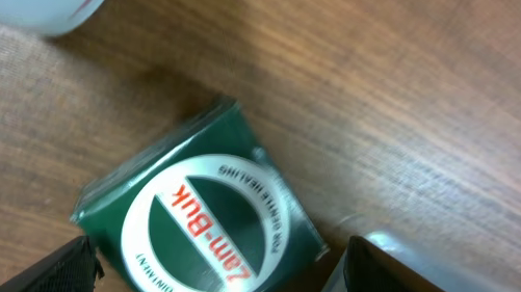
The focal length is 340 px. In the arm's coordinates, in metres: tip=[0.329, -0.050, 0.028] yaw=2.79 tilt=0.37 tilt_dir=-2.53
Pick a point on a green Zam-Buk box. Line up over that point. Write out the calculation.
Green Zam-Buk box: pixel (193, 219)
Where the gripper would land: (216, 244)
Error right in the picture ≈ -0.006 m
Error up in the picture ≈ 0.008 m
Picture right, in the arm's axes = (cos(yaw), sin(yaw)) = (cos(2.79), sin(2.79)) = (-0.939, 0.344)
Picture up, in the arm's axes = (-sin(yaw), cos(yaw)) = (-0.344, -0.939)
Move = error right · picture right + error up · picture up = -0.006 · (-0.939, 0.344) + 0.008 · (-0.344, -0.939) = (0.003, -0.010) m
Goal = tip + move = (0.329, -0.050) + (0.003, -0.010) = (0.332, -0.060) m
Distance to move = √(0.003² + (-0.010)²) = 0.010 m
Lined up to begin with (within 0.02 m)? 0.010 < 0.02, so yes
